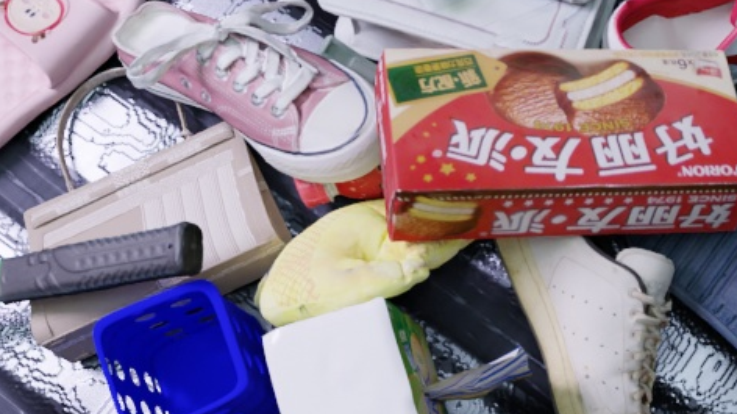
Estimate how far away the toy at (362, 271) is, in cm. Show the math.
Opposite edges: (255, 296), (468, 241)
Physical size: about 14.7 cm
Apparent size = sqrt((468 - 255)^2 + (296 - 241)^2) = 220 px
Focal length: about 1430 px
Depth = focal length * physical size / apparent size = 1430 * 14.7 / 220 = 95.5 cm
